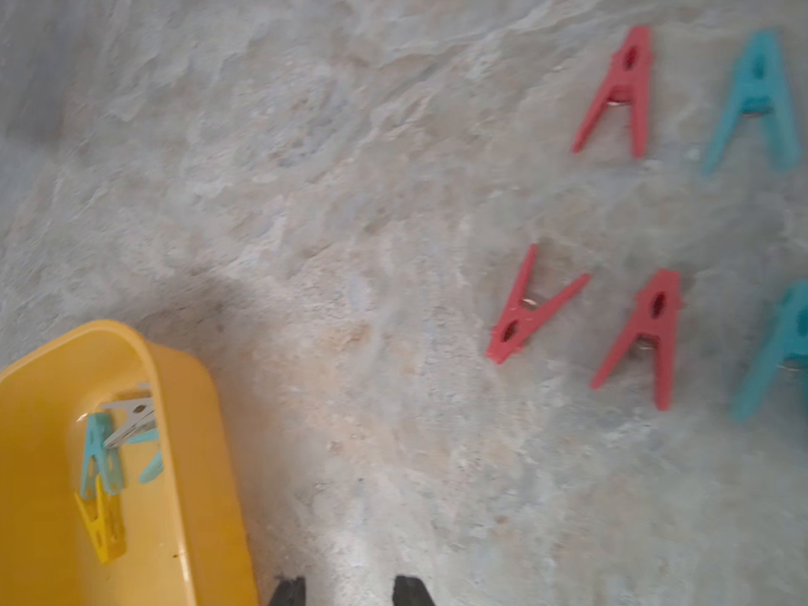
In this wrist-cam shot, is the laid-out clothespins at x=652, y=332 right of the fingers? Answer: yep
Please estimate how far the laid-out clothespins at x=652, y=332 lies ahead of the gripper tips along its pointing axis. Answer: 11 centimeters
